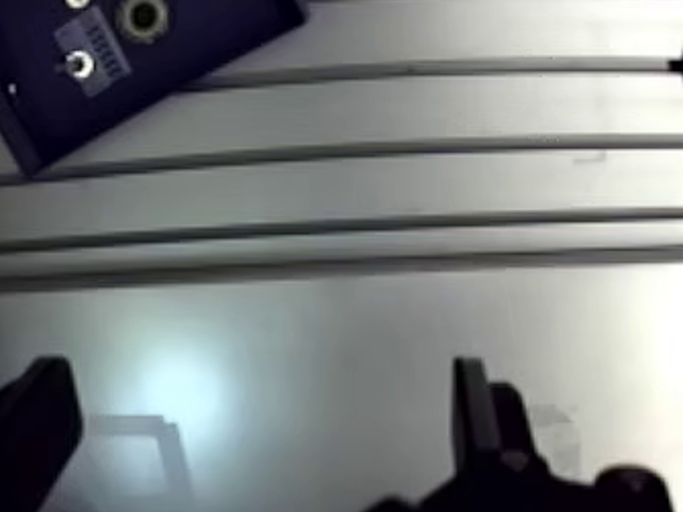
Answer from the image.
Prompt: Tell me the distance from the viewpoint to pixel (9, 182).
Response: Its depth is about 51.8 centimetres.

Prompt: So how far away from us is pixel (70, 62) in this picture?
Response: 47.0 centimetres, roughly.

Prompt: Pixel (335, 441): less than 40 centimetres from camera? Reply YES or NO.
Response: NO.

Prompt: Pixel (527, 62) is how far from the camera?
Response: It's 46.7 centimetres away.

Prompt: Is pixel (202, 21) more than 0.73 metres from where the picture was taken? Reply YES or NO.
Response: NO.

